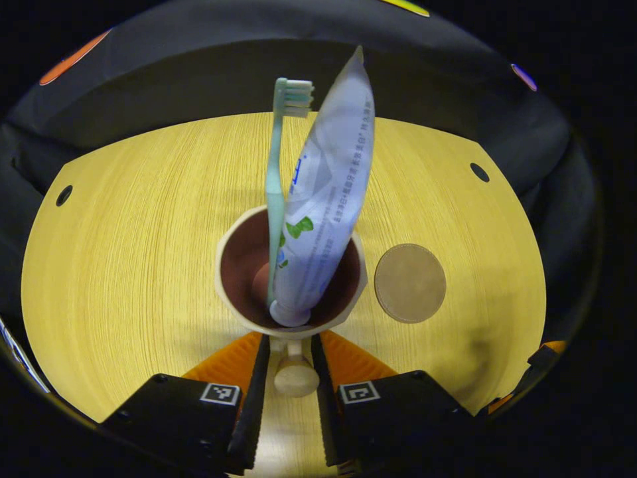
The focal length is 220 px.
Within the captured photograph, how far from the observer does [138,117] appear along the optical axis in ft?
0.815

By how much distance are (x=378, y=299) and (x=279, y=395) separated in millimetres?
151

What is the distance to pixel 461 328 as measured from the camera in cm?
20.7

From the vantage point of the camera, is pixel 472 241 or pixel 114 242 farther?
pixel 472 241

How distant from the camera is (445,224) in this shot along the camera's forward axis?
0.268m

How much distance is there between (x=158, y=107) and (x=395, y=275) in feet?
1.752

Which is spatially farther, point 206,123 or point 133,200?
point 206,123

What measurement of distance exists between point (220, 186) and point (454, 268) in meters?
0.329

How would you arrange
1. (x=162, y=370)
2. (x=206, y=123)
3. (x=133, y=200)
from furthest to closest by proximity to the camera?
(x=206, y=123) → (x=133, y=200) → (x=162, y=370)

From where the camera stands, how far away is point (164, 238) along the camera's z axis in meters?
0.201

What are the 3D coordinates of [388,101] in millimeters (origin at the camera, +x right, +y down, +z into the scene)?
(163, -335, 352)

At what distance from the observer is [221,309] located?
0.183m

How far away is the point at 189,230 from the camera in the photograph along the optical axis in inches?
8.28

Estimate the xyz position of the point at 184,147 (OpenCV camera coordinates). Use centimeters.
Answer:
(-21.2, -17.3, 26.6)

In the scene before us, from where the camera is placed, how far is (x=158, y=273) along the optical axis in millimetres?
183

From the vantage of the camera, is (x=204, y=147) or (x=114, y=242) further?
(x=204, y=147)

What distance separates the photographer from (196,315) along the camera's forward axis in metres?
0.175

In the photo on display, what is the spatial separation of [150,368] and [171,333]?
0.064m

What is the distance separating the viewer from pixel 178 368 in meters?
0.144

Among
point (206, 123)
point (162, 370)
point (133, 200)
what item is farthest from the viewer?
point (206, 123)

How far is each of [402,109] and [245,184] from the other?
0.406 m

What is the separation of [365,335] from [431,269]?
4.72 inches

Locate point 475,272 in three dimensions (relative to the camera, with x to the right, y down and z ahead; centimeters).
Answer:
(23.2, 5.2, 24.5)
